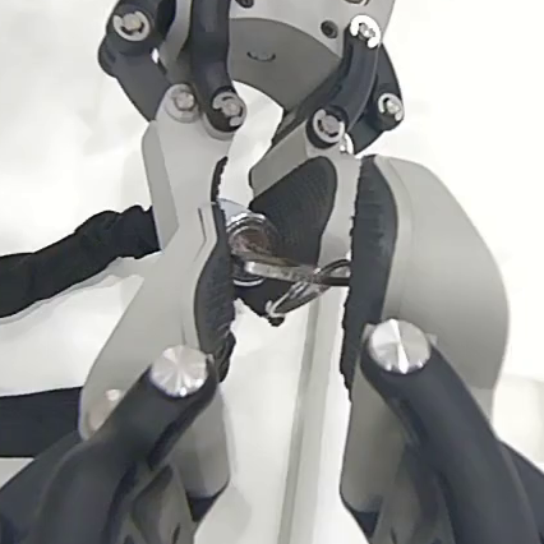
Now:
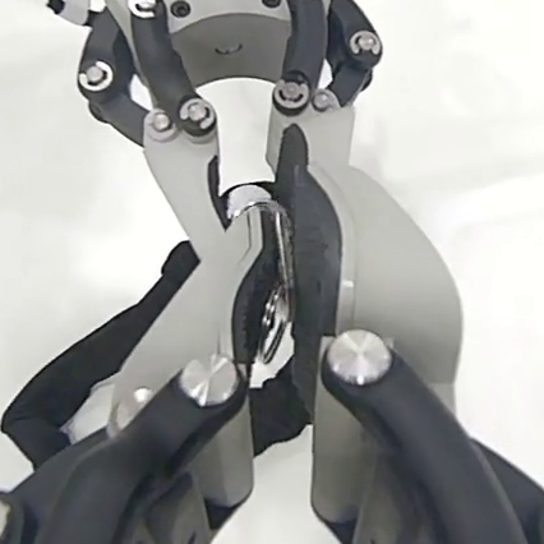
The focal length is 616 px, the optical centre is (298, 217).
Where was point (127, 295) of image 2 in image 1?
[20, 242]
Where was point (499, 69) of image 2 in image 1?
[450, 155]
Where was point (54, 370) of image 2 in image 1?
out of view
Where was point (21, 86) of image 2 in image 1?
out of view
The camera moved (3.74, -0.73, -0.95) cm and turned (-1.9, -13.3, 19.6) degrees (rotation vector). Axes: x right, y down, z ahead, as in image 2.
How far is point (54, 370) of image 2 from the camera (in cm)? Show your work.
Same point in image 1: out of view, so can't triangulate
Depth ≈ 32.4 cm
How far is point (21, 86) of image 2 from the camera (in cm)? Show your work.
Same point in image 1: out of view, so can't triangulate
Depth ≈ 40.1 cm
